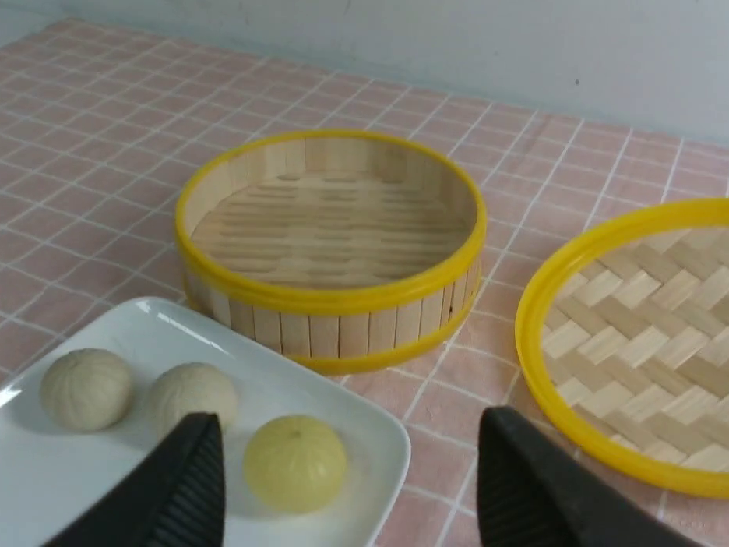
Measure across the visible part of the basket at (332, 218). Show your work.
Physical size ~ 19.5 cm
Edges: (180, 252), (479, 252)
Size in pixels = 479 - 180 = 299 px
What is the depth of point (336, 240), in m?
0.528
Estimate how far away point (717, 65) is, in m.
0.639
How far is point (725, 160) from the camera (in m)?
0.647
